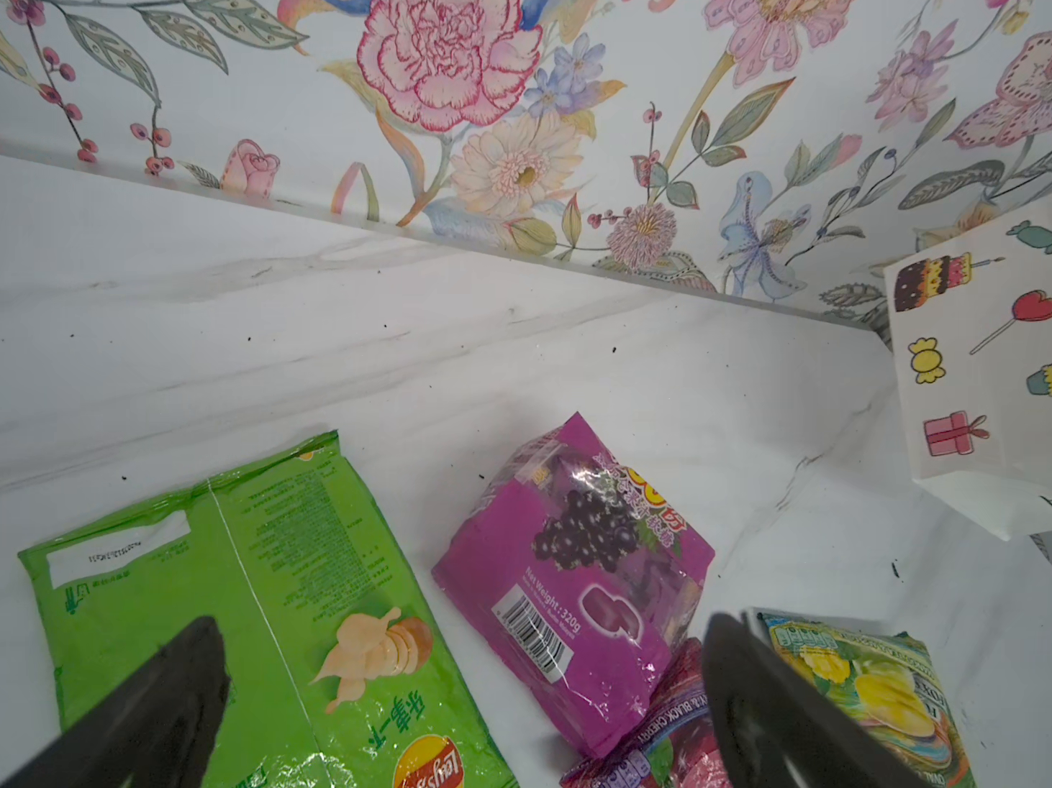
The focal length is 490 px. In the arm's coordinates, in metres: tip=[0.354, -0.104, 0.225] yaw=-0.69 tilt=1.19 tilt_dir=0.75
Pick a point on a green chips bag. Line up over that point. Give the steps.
Green chips bag: pixel (353, 726)
Going straight down, the gripper lands at: (342, 740)
Gap right in the image ~ 0.004 m
Gap up in the image ~ 0.006 m
Image right, in the arm's axes = (cos(yaw), sin(yaw)) = (cos(-0.69), sin(-0.69)) = (0.771, -0.637)
Image up, in the arm's axes = (-sin(yaw), cos(yaw)) = (0.637, 0.771)
Move = gap right * image right + gap up * image up = 0.004 * (0.771, -0.637) + 0.006 * (0.637, 0.771) = (0.007, 0.002) m
Goal = tip + move = (0.354, -0.104) + (0.007, 0.002) = (0.361, -0.102) m
Length of the move = sqrt(0.007**2 + 0.002**2) = 0.007 m
Already lined up (within 0.02 m)? 0.007 < 0.02, so yes
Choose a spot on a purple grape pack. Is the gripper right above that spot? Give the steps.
Purple grape pack: pixel (574, 564)
Going straight down, the gripper lands at: (342, 740)
Gap right in the image ~ 0.116 m
Gap up in the image ~ 0.078 m
Image right, in the arm's axes = (cos(yaw), sin(yaw)) = (cos(-0.69), sin(-0.69)) = (0.771, -0.637)
Image up, in the arm's axes = (-sin(yaw), cos(yaw)) = (0.637, 0.771)
Move = gap right * image right + gap up * image up = 0.116 * (0.771, -0.637) + 0.078 * (0.637, 0.771) = (0.139, -0.014) m
Goal = tip + move = (0.354, -0.104) + (0.139, -0.014) = (0.493, -0.118) m
Length of the move = sqrt(0.139**2 + (-0.014)**2) = 0.140 m
Lined up (within 0.02 m)? 0.140 >= 0.02, so no
